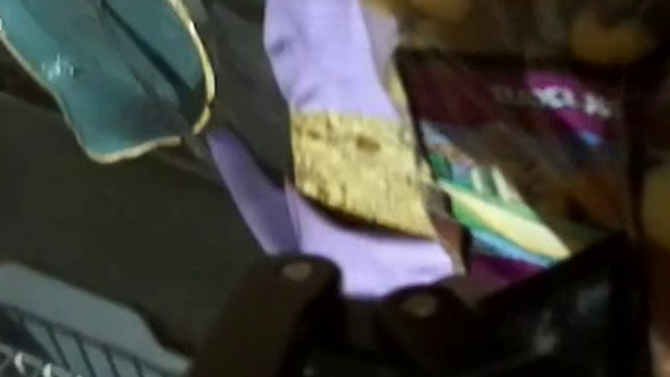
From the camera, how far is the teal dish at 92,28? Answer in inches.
It's roughly 25.7 in from the lens.
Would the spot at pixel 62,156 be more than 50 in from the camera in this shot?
no
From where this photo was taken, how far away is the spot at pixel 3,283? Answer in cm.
It's about 80.6 cm away.
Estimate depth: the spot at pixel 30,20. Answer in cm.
Around 65.6 cm.
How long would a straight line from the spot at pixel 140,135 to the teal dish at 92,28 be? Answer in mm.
Approximately 88 mm.
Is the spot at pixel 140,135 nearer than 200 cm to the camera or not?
yes
